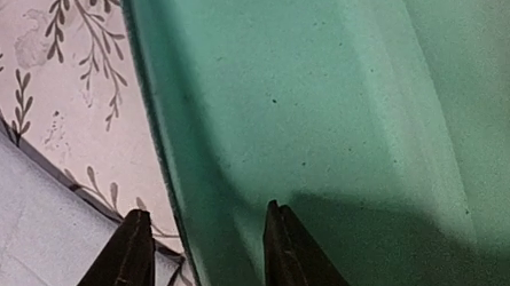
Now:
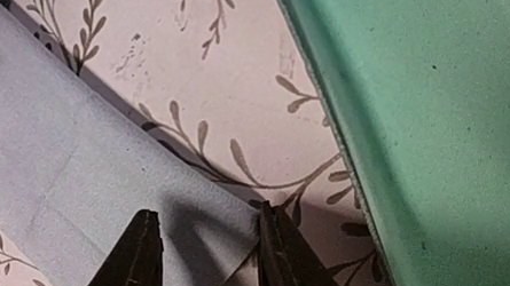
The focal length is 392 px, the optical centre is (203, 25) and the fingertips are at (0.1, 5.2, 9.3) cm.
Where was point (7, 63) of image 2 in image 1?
out of view
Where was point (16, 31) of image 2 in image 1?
out of view
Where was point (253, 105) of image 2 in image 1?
[149, 168]
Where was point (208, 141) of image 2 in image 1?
[119, 199]
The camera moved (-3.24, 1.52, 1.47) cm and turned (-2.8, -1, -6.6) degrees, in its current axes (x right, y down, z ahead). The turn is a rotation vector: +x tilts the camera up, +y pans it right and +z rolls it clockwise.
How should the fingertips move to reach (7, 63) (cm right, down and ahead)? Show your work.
Same point in image 1: out of view, so can't triangulate
Depth: about 13.1 cm
Right of the camera: about -7.2 cm
Down from the camera: about 1.4 cm
From the fingertips = (right, down, depth) - fingertips = (-7.2, 1.4, 13.1) - (0.1, 5.2, 9.3) = (-7.3, -3.8, 3.8) cm
If I closed now, would that point be between the fingertips? no
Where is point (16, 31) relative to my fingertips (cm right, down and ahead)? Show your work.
Same point in image 1: out of view, so can't triangulate
Depth: about 13.1 cm
Right of the camera: about -6.8 cm
Down from the camera: about 0.2 cm
From the fingertips = (right, down, depth) - fingertips = (-6.8, 0.2, 13.1) - (0.1, 5.2, 9.3) = (-6.9, -5.0, 3.8) cm
If I closed now, would that point be between the fingertips? no
